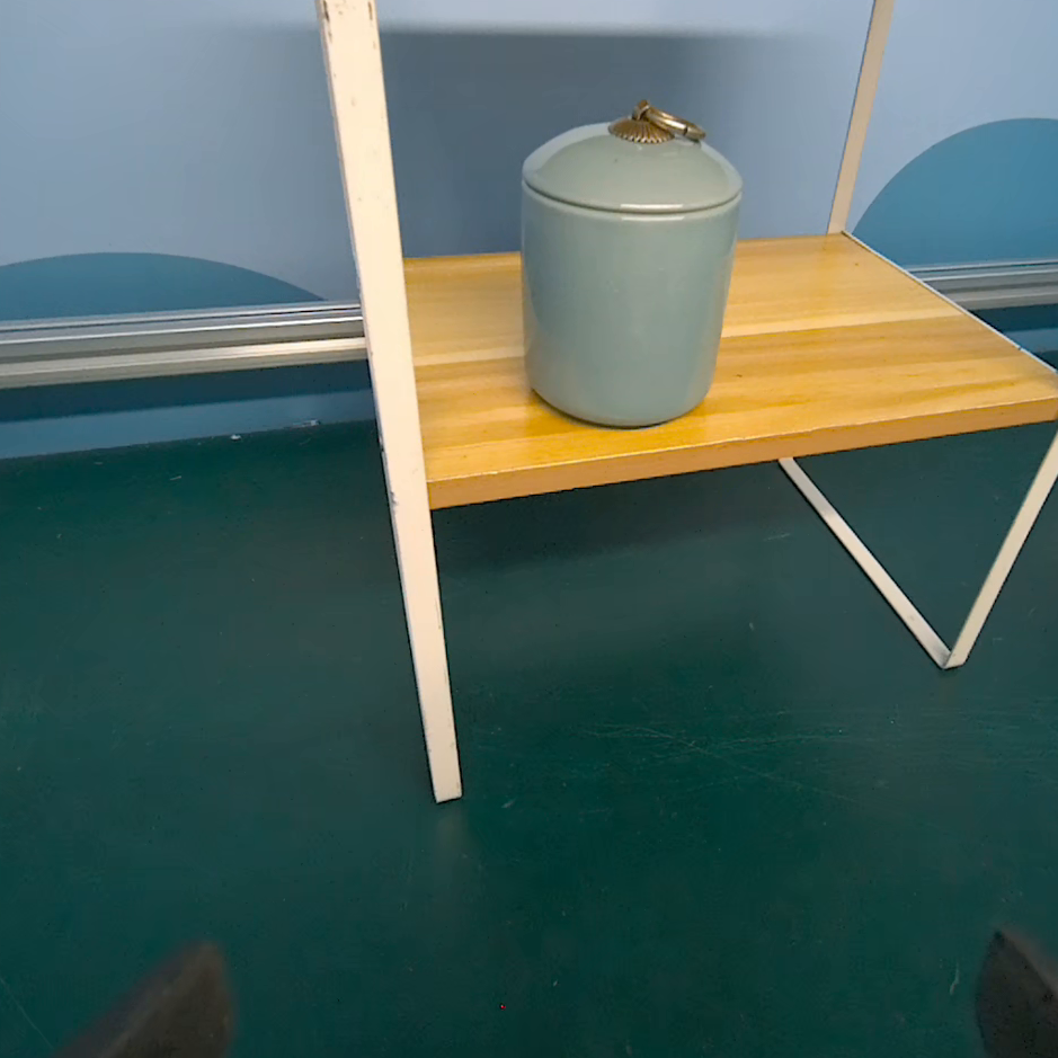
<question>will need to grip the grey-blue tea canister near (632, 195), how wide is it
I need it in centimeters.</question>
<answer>6.8 centimeters</answer>
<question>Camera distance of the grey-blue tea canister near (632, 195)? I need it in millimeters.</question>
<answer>224 millimeters</answer>
